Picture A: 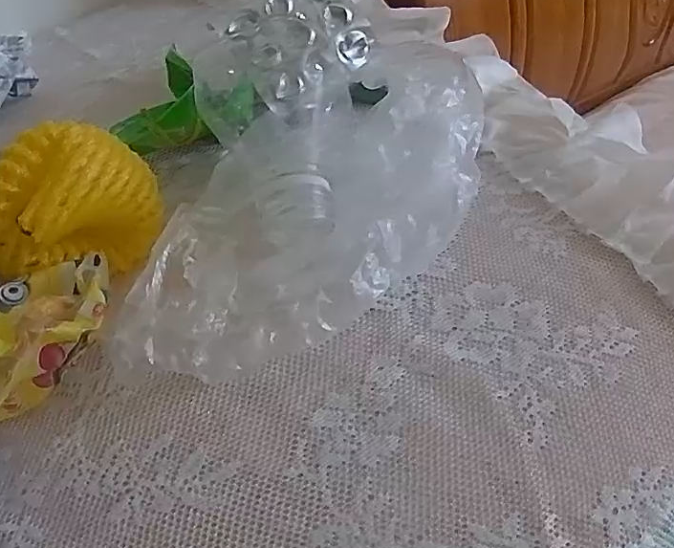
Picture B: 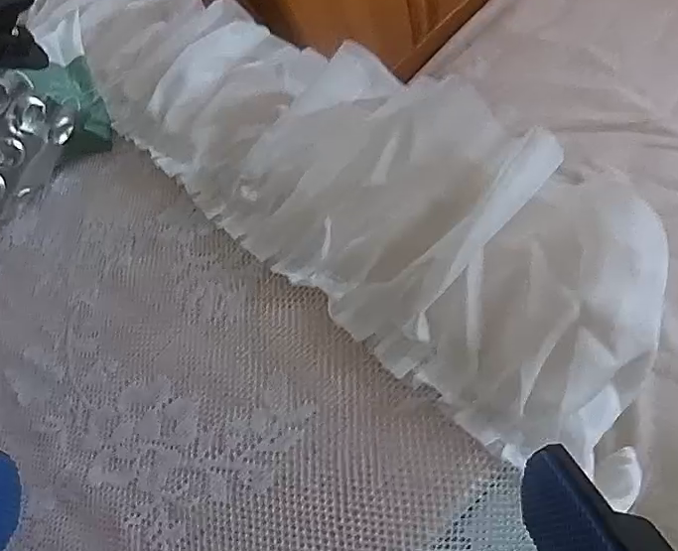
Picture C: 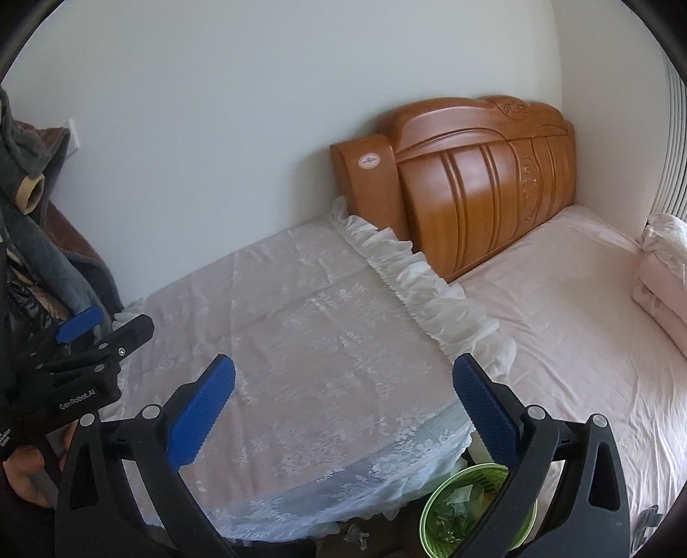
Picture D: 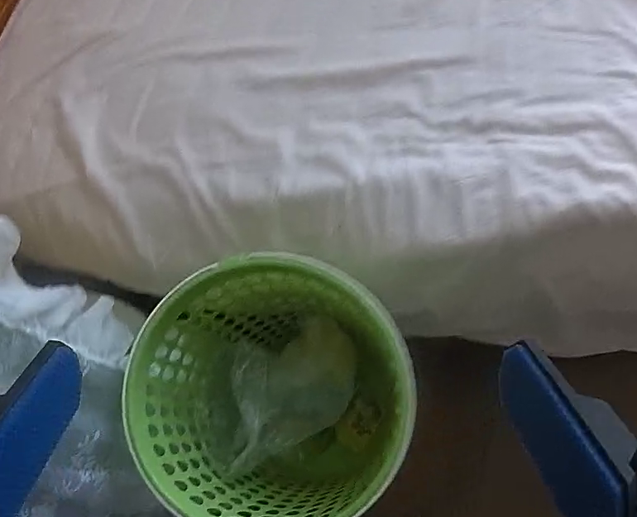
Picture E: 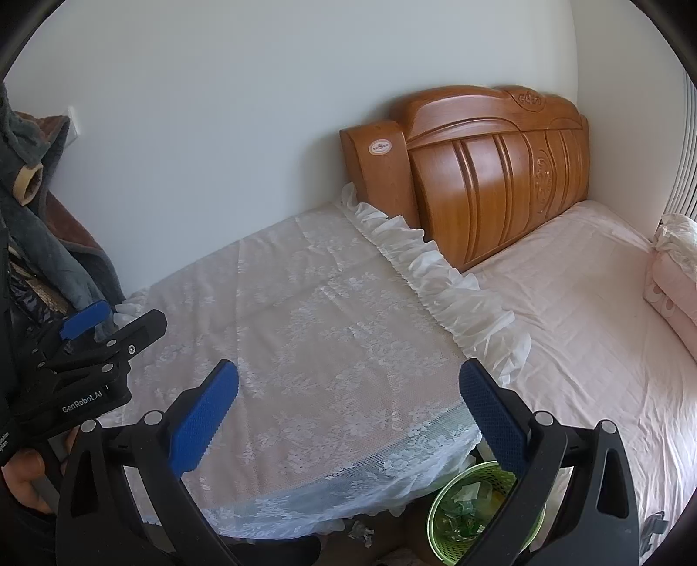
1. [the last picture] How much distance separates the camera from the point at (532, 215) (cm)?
86.6 cm
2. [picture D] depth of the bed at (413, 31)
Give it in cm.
55.6 cm
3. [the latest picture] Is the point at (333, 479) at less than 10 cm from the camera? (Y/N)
N
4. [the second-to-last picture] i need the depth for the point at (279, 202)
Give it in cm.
51.6 cm
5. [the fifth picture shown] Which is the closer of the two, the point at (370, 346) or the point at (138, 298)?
the point at (370, 346)
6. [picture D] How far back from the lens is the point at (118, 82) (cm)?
62.5 cm
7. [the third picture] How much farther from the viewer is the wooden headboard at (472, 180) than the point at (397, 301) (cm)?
26.4 cm
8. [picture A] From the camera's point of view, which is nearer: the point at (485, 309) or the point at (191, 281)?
the point at (191, 281)
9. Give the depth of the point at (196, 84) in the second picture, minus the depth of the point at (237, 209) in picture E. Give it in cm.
-33.0 cm
